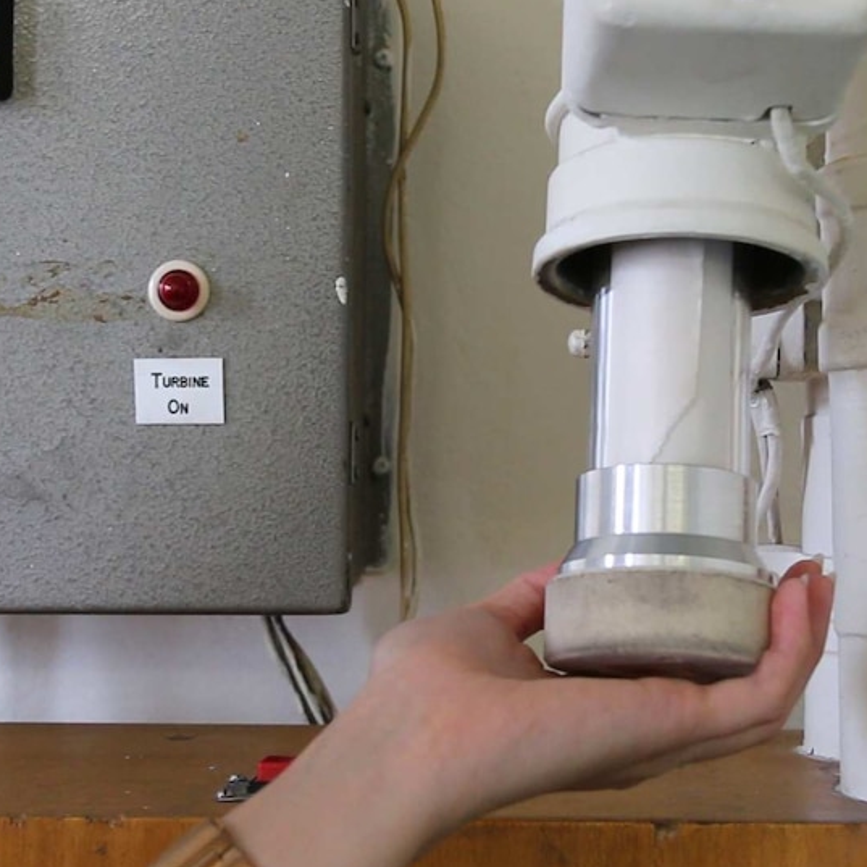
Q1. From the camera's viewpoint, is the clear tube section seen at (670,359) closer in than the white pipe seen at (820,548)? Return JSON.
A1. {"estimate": true}

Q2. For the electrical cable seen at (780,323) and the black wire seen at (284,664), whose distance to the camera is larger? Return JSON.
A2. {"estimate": "black wire"}

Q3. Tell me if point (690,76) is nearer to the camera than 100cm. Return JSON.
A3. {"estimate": true}

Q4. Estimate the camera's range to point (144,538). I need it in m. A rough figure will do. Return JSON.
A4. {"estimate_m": 0.88}

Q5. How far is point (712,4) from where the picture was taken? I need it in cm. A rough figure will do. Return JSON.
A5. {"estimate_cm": 63}

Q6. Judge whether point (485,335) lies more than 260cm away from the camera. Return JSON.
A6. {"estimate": false}

